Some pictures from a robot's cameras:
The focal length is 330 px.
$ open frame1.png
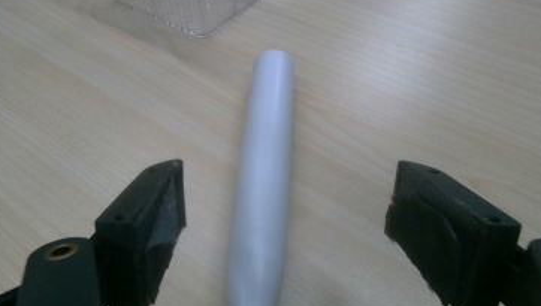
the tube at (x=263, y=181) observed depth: 0.152 meters
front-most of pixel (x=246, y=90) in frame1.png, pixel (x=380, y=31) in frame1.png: pixel (x=246, y=90) in frame1.png
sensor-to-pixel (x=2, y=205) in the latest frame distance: 0.151 meters
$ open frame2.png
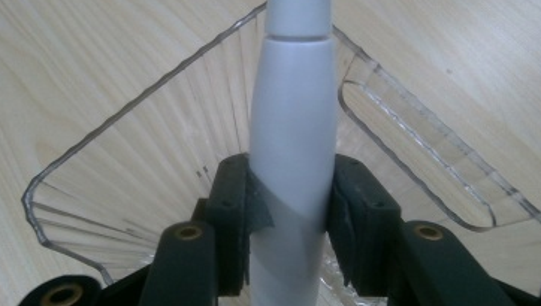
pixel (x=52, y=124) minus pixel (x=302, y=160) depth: 0.112 meters
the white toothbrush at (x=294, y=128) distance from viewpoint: 0.080 meters
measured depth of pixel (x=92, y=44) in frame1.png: 0.228 meters
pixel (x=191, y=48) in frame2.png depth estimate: 0.216 meters
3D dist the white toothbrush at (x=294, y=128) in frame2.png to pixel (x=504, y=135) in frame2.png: 0.190 meters
